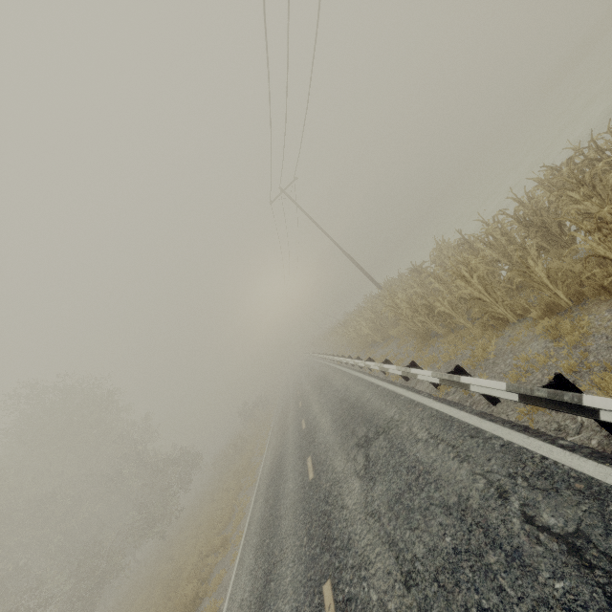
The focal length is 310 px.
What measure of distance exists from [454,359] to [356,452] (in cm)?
349

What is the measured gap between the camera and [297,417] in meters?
18.5

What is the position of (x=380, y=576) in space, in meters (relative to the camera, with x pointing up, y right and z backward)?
(-3.75, 1.03, -4.25)

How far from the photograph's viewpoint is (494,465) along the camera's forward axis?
13.5 ft

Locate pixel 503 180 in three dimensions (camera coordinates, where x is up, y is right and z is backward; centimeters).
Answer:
(1059, 1664, -2578)

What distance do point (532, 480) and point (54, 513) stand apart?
106 ft

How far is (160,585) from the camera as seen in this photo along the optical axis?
16.0m

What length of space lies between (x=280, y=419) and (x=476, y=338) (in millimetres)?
20044

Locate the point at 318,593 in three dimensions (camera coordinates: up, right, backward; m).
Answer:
(-4.73, 0.21, -5.04)

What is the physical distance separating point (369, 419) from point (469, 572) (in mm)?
5646

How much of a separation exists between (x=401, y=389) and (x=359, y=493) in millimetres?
3336

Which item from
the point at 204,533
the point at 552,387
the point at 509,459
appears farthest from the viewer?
the point at 204,533

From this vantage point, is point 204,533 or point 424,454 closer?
point 424,454

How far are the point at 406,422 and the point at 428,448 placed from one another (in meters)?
1.45

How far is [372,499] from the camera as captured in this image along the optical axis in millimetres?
5758

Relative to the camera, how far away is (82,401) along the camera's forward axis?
2769 cm

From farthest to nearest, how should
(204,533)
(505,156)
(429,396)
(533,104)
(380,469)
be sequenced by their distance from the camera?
(533,104) > (505,156) > (204,533) > (429,396) > (380,469)

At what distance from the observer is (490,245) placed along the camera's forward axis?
8188 millimetres

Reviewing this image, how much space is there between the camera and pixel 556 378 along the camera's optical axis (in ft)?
10.8

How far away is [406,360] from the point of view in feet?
35.3

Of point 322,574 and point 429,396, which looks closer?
point 322,574
